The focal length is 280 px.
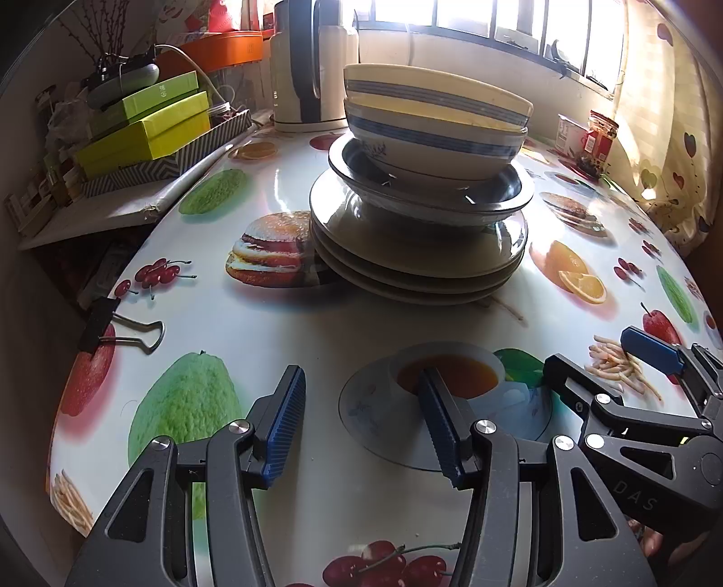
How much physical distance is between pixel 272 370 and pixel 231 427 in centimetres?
5.5

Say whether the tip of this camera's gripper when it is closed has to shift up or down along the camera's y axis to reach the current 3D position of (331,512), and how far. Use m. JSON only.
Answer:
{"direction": "down", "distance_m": 0.051}

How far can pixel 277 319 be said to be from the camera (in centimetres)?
15.0

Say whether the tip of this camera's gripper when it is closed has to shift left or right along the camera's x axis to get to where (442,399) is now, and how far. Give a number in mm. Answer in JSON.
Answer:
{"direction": "right", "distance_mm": 30}

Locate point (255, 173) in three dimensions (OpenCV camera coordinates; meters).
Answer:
(-0.114, -0.142, 0.266)

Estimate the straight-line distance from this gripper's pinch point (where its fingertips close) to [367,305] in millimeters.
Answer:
42

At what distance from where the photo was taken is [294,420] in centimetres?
10.2

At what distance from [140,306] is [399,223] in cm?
18.5

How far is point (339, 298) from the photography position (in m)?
0.159

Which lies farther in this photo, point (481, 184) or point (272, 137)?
point (272, 137)

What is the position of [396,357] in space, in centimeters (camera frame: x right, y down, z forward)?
(1.9, 2.7, 13.5)

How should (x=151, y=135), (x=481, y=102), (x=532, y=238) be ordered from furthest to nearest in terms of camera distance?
(x=151, y=135)
(x=532, y=238)
(x=481, y=102)

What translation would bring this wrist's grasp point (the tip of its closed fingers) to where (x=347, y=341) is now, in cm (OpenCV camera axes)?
(-0.6, -1.5, 1.1)

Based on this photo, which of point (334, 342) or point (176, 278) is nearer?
point (334, 342)

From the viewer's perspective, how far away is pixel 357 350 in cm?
13.8

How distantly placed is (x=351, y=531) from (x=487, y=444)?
0.221 ft

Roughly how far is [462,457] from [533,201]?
286 millimetres

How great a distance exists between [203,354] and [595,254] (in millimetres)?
331

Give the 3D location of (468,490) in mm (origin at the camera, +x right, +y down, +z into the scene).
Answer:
(47, 81, 93)

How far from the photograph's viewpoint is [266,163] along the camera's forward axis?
28.2 cm

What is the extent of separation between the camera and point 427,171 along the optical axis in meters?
0.126

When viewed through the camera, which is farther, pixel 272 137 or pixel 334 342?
pixel 272 137

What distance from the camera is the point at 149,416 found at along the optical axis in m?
0.109

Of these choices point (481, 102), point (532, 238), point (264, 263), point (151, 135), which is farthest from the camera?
point (151, 135)

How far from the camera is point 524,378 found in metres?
0.126

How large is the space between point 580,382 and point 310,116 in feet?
1.428

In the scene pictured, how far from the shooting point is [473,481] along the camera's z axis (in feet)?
0.203
